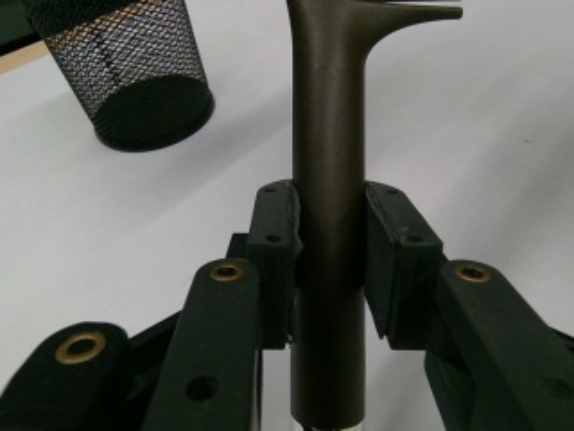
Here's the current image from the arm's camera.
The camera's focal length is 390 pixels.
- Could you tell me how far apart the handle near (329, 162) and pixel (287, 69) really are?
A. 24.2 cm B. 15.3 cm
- A. 24.2 cm
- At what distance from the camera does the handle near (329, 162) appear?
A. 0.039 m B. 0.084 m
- B. 0.084 m
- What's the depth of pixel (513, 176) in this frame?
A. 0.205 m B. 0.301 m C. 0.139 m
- A. 0.205 m
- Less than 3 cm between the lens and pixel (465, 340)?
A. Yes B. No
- B. No
